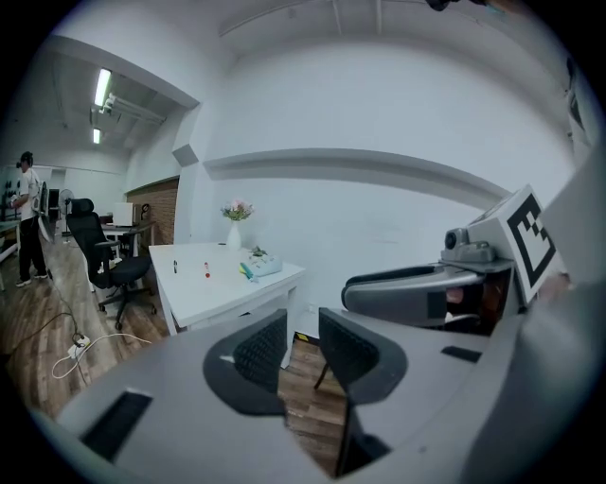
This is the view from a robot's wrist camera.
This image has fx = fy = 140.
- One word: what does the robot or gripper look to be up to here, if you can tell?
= Unclear
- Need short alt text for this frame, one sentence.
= Wide-angle gripper view of a white table with a vase of flowers in a workspace with a wood-look floor.
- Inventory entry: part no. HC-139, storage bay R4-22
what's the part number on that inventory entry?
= The part number is HC-139.
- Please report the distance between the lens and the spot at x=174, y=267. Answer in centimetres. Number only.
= 46.3
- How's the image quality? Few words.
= Fisheye distortion, dark corners, slightly soft
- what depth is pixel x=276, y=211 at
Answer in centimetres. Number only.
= 107.5
